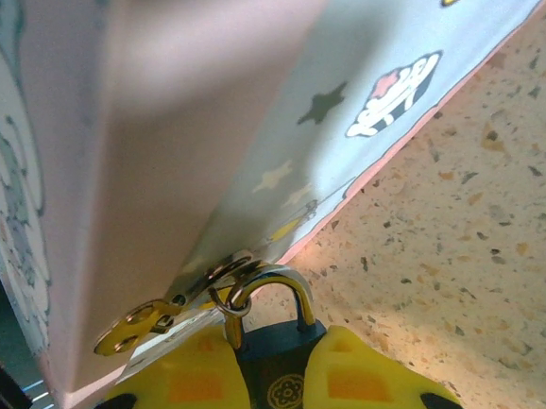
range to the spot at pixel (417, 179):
8.6 centimetres.
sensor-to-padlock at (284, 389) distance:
8.7 centimetres.
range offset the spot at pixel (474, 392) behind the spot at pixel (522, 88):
2.3 centimetres.
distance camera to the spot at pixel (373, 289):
10.4 centimetres.
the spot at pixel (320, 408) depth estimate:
6.0 centimetres.
